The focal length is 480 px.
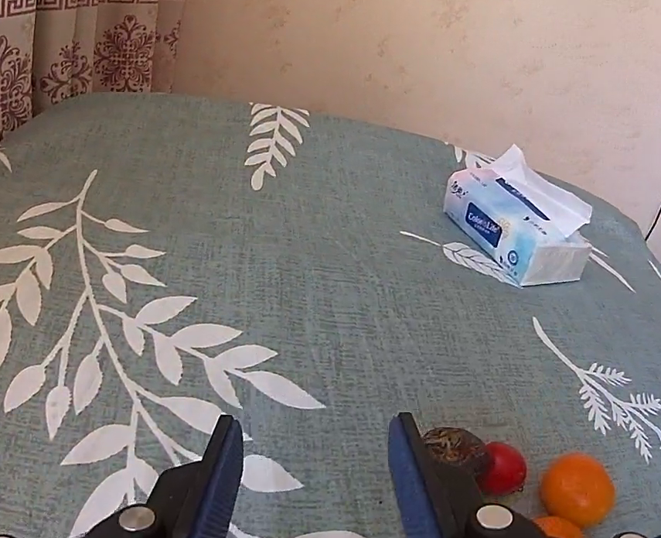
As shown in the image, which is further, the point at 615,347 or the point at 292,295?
the point at 615,347

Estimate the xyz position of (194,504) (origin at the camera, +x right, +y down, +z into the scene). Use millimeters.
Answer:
(-25, 44, 79)

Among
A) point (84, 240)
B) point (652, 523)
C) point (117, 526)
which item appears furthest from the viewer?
point (84, 240)

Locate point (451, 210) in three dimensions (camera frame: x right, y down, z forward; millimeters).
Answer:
(117, -58, 451)

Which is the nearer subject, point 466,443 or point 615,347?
point 466,443

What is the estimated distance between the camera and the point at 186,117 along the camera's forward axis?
0.475m

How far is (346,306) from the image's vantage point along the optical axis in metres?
0.303

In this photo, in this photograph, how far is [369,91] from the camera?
43.90 inches

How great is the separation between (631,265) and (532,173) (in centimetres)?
20.2

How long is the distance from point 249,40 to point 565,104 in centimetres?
84.0

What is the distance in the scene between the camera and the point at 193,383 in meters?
0.227

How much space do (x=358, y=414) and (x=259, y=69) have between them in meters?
1.014

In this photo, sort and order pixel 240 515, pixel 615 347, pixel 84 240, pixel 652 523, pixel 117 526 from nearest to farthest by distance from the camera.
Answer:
pixel 117 526 < pixel 240 515 < pixel 652 523 < pixel 84 240 < pixel 615 347

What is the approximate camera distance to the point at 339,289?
12.44 inches

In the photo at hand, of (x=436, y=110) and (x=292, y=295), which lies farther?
(x=436, y=110)

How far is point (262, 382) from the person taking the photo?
0.239 metres

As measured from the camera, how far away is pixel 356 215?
1.355 ft

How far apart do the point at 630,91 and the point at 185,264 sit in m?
1.359

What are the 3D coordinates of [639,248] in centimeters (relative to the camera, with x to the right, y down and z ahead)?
(40.6, -3.4, 53.2)

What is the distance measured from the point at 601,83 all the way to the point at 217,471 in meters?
1.395

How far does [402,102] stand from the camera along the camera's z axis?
1.131 meters

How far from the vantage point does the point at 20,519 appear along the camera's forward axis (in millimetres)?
141

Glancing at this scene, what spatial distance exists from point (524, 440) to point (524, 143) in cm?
113.2
